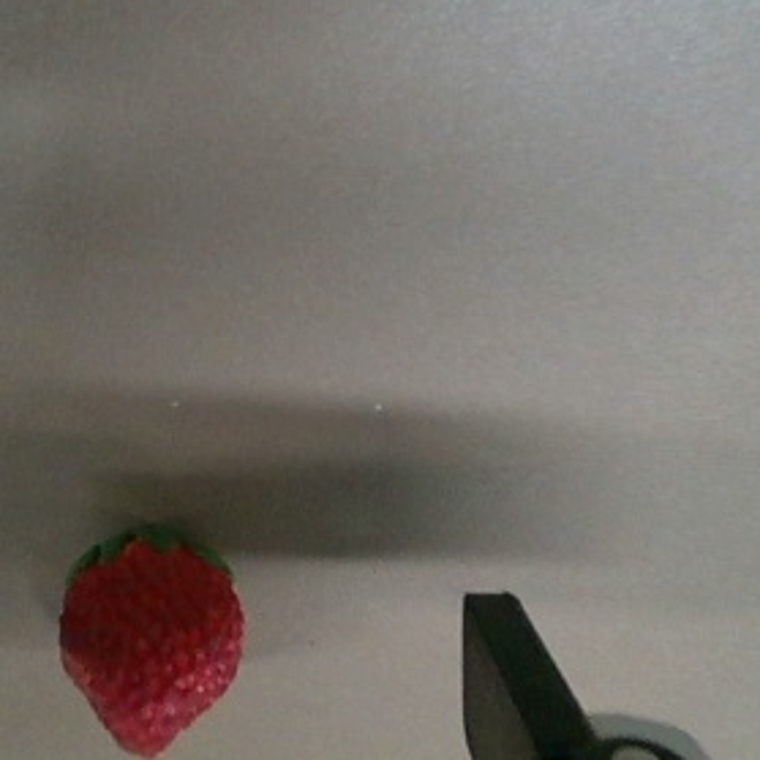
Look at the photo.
Before I do anything, I need to know how wide the strawberry is. Answer in cm. No need to be exact. Tell me briefly.
=> 3 centimetres wide.
